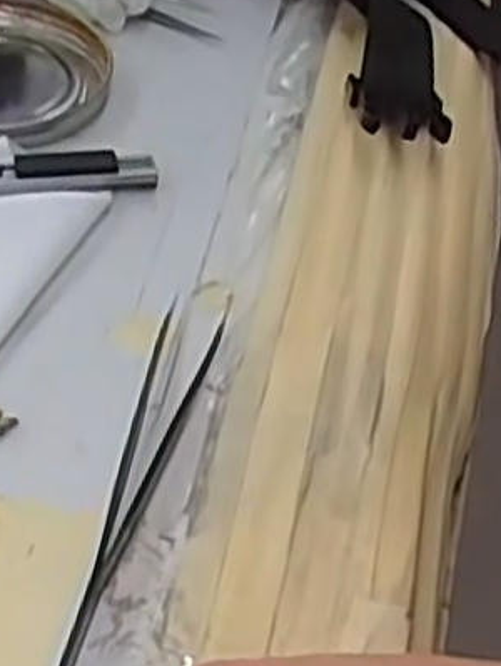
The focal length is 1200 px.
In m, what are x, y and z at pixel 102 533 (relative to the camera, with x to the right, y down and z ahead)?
(-0.036, 0.049, 0.288)

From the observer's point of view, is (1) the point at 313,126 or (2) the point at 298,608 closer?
(2) the point at 298,608

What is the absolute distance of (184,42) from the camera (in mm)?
445

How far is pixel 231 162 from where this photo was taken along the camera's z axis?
15.70 inches

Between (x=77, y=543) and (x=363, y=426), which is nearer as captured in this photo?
(x=77, y=543)

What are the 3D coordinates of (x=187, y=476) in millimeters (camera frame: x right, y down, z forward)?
(-16, 37, 304)

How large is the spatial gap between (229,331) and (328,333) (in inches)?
1.09

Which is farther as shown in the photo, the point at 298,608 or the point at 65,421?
the point at 65,421

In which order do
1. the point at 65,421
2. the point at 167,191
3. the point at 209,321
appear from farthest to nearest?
the point at 167,191 > the point at 209,321 > the point at 65,421

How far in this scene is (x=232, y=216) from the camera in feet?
1.256

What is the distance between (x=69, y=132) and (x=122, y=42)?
5.4cm

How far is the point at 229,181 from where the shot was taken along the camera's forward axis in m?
0.393

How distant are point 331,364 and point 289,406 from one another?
0.064 feet

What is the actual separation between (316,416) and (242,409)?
20mm

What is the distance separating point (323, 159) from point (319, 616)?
0.562 feet

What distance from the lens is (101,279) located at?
0.351m

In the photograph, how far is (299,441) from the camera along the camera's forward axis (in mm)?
312

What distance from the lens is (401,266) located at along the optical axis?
14.15 inches

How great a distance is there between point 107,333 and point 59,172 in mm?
65

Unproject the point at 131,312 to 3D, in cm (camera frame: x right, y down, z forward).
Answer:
(-3.4, -0.6, 34.1)

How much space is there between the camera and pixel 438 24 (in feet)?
1.513

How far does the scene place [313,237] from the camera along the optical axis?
37.1cm

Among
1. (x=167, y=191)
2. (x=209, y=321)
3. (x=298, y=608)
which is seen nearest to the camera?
(x=298, y=608)
